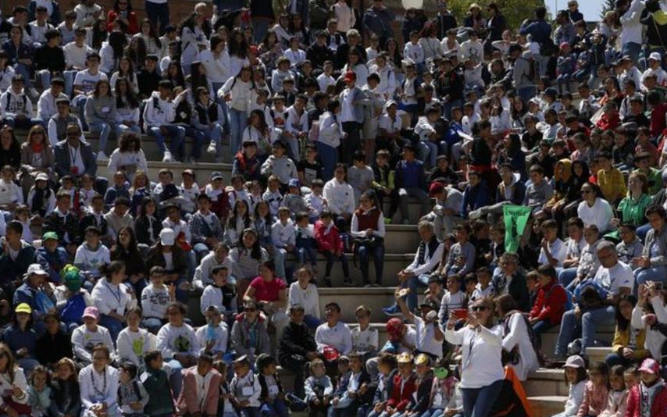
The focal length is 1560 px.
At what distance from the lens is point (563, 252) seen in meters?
20.5

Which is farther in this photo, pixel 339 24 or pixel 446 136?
pixel 339 24

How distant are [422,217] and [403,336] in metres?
4.68

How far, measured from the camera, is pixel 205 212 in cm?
2278

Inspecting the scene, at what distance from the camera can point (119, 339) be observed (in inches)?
786

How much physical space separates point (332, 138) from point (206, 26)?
588cm

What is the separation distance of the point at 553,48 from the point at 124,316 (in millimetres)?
14412

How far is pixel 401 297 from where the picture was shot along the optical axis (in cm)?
2133

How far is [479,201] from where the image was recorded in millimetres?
23422

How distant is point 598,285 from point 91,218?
7.39 metres

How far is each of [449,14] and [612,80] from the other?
34.0 feet

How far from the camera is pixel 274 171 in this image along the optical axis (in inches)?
978

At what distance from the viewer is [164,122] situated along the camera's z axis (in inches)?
1021

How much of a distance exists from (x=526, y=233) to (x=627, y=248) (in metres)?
2.20

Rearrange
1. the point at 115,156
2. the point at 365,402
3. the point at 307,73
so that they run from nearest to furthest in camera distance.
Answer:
the point at 365,402
the point at 115,156
the point at 307,73

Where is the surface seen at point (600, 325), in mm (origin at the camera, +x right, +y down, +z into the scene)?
(3201, 1402, 18576)

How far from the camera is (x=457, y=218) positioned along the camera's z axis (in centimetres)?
2365

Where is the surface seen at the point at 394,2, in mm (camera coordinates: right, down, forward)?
(2043, -6948, 52440)

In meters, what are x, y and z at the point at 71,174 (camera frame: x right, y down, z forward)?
(-3.93, -0.51, 23.46)

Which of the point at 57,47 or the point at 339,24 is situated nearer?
the point at 57,47

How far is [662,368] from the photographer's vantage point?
1666 cm

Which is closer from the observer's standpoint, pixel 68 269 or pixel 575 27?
pixel 68 269

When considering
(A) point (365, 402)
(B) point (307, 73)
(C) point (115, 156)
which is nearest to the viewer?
(A) point (365, 402)
